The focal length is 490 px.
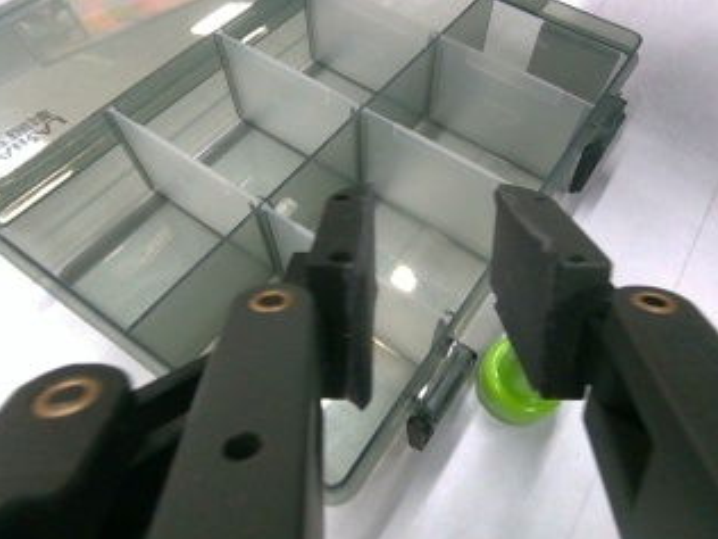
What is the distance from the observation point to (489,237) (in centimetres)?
16.8

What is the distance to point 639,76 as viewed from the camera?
0.762ft

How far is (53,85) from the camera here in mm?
227

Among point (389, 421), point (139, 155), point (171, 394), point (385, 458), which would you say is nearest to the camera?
point (171, 394)

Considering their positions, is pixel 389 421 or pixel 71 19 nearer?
pixel 389 421

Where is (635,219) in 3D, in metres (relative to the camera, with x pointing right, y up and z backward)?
(0.112, 0.020, -0.190)

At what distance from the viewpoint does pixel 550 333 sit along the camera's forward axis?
0.079m

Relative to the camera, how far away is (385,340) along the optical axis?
0.526 feet

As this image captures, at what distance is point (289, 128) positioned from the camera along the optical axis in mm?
197

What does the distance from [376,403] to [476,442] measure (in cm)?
3.3

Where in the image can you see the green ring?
(505, 383)

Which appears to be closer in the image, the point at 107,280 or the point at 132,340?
the point at 132,340

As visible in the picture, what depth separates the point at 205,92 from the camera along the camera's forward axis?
0.729ft

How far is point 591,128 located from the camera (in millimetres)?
160

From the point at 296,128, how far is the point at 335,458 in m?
0.121

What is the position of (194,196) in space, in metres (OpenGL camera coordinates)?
(-0.055, 0.025, -0.172)

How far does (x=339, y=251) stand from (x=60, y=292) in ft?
0.286

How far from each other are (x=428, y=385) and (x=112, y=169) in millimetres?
155
